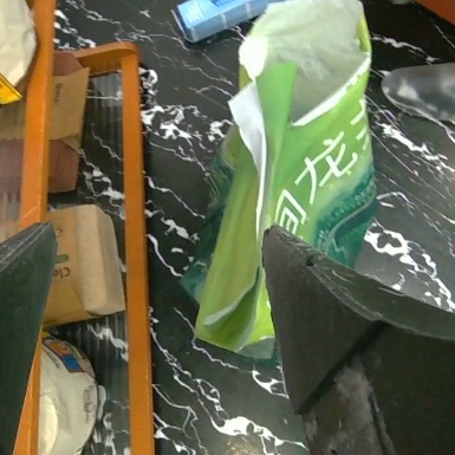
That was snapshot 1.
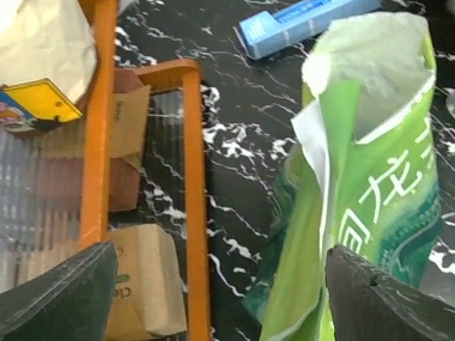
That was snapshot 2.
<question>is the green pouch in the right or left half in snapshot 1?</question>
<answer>right</answer>
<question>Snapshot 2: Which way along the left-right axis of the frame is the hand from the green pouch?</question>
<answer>left</answer>
